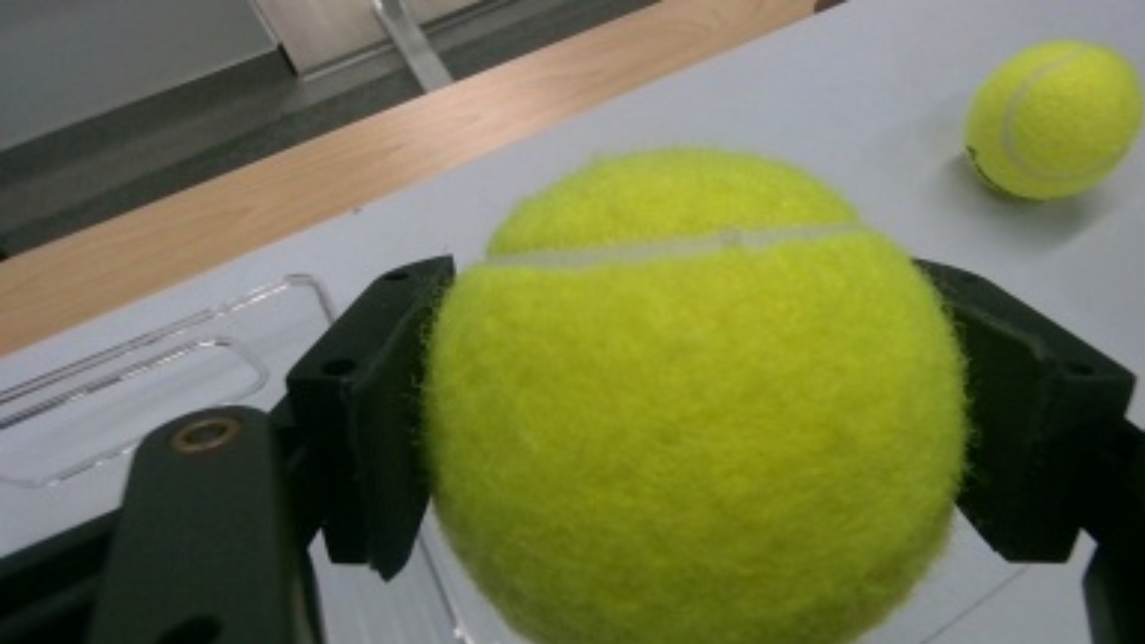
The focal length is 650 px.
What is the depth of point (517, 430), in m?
0.07
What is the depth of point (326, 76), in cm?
152.4
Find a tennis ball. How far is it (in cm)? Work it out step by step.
Location: (1060, 102)
Opposite edges: (1055, 43), (1055, 195)
Size in the image = 195 - 43 = 152 px
Actual size: about 6.3 cm
Depth = focal length * actual size / size in the image = 650 * 6.3 / 152 = 26.9 cm
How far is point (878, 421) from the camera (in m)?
0.07
